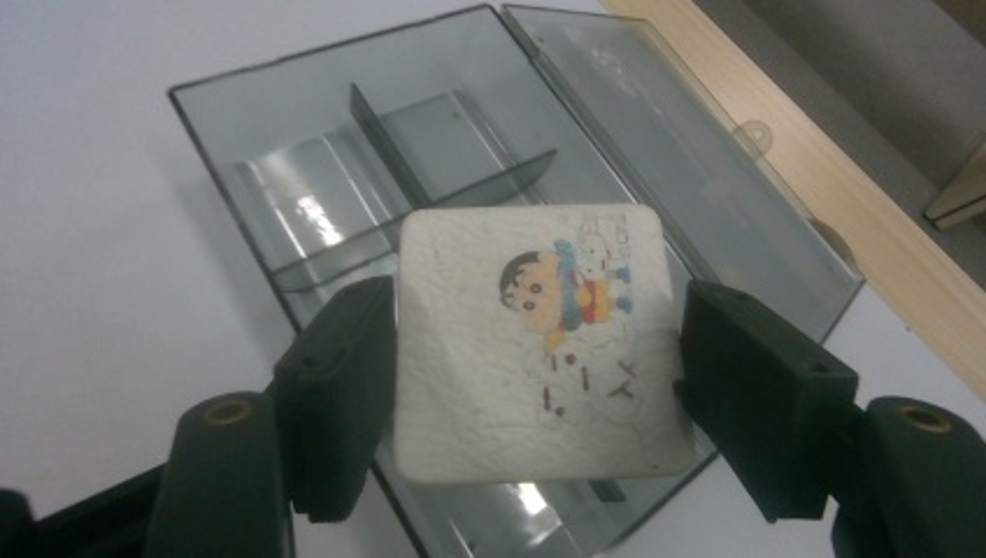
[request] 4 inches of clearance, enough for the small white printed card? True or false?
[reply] True
